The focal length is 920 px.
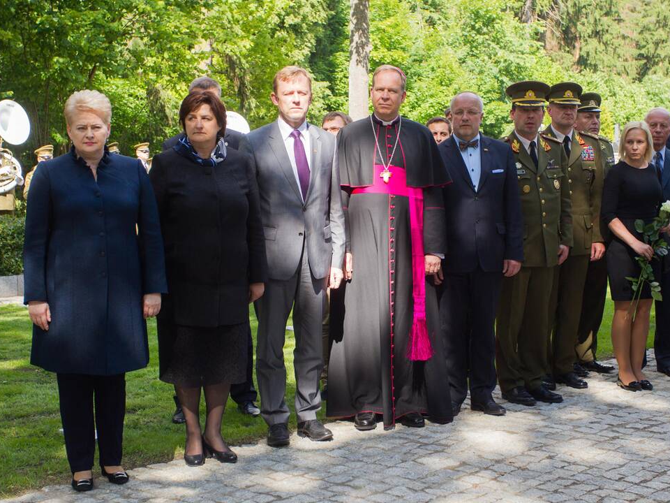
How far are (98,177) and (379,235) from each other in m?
2.22

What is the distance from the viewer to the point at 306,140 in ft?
21.1

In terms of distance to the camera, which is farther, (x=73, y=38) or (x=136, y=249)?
(x=73, y=38)

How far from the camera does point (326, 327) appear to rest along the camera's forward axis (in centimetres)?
768

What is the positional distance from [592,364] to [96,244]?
5.26 m

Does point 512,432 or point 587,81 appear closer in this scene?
point 512,432

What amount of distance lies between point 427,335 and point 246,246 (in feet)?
5.51

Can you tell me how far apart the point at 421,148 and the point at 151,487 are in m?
3.11

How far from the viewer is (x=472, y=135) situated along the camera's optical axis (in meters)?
7.18

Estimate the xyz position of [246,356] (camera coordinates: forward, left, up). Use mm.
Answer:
(5986, 572, -680)

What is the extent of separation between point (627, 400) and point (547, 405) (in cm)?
69

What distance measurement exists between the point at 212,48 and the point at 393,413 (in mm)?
21317

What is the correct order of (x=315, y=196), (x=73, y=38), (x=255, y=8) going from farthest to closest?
(x=255, y=8) > (x=73, y=38) > (x=315, y=196)

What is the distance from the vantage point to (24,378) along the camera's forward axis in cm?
818

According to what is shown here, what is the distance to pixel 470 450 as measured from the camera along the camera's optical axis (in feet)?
19.5

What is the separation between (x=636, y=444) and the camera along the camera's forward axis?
20.0 feet

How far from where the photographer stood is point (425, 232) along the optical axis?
6828 mm

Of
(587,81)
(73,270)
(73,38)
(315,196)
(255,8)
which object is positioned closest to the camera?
(73,270)

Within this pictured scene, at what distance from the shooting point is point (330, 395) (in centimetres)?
678

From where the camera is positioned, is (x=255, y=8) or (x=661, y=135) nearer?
(x=661, y=135)

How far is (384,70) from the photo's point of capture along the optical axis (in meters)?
6.69

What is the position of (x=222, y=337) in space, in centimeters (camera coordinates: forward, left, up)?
(579, 70, -54)

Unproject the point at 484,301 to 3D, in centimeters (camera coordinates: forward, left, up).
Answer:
(712, -115, -38)
